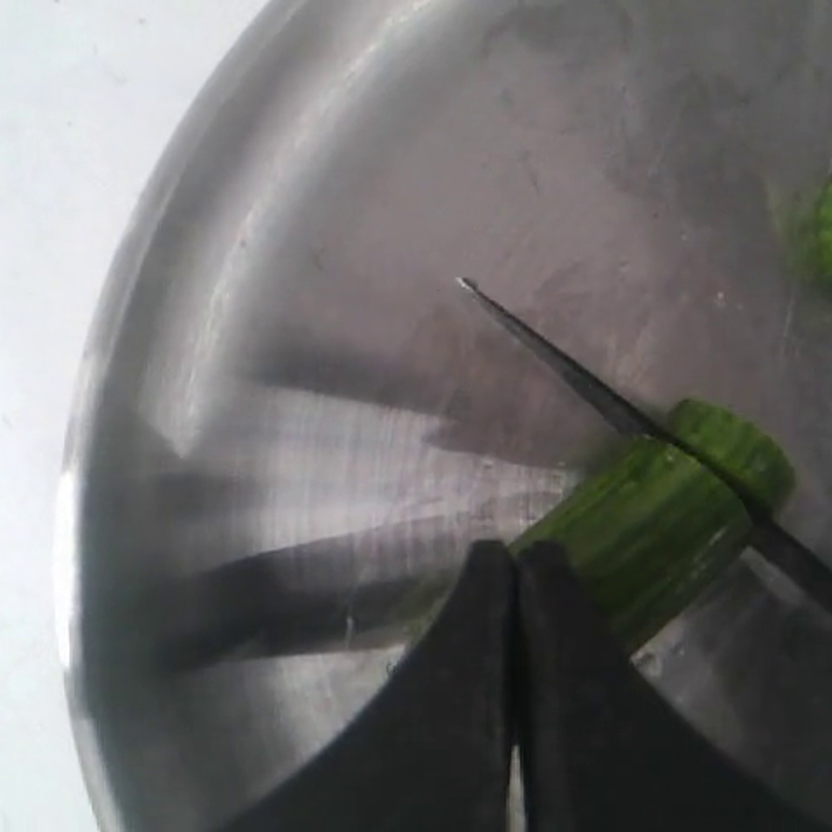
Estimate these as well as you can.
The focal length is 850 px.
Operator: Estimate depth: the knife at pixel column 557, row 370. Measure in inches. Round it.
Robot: Roughly 6 in
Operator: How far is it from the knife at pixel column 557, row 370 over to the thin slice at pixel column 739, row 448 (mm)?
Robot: Roughly 36 mm
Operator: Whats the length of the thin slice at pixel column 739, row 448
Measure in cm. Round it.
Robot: Roughly 2 cm
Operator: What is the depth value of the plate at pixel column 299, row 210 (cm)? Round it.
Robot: Roughly 15 cm
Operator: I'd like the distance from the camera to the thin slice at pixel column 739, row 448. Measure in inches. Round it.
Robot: Roughly 5 in
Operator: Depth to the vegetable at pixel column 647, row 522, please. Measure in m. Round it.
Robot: Roughly 0.13 m
